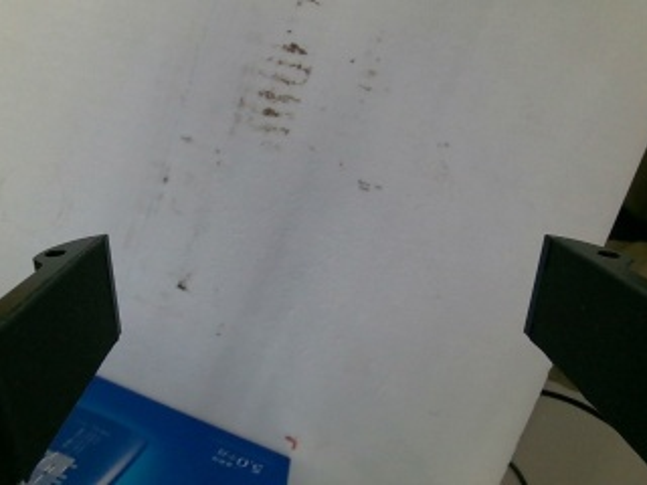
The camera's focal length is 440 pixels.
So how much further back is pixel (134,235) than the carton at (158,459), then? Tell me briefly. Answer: 4.4 cm.
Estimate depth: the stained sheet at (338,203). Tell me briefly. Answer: 30.2 cm from the camera.
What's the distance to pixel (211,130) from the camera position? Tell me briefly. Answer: 29.7 cm from the camera.
